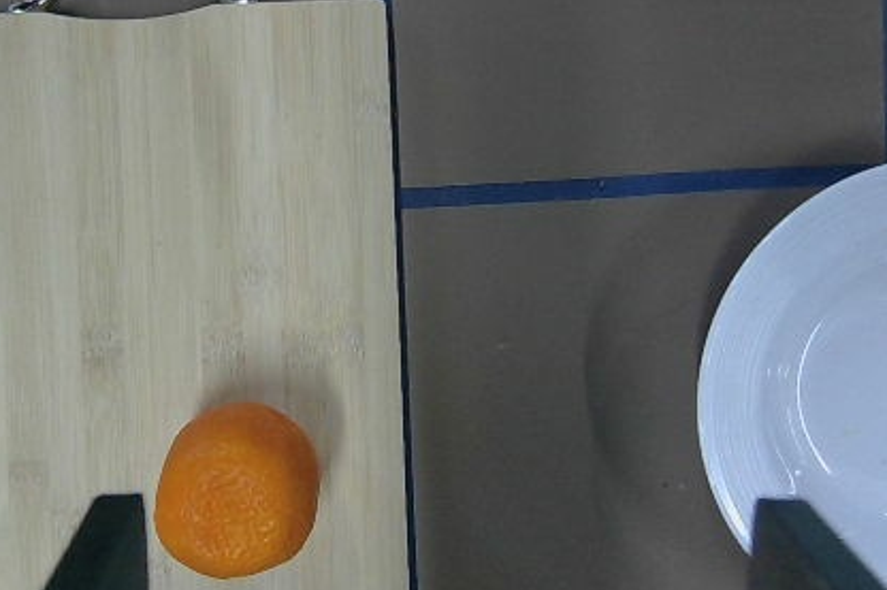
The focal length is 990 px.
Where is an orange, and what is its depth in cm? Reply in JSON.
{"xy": [237, 486], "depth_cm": 40.6}
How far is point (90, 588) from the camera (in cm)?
12.1
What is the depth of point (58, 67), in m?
0.459
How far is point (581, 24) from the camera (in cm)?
46.7
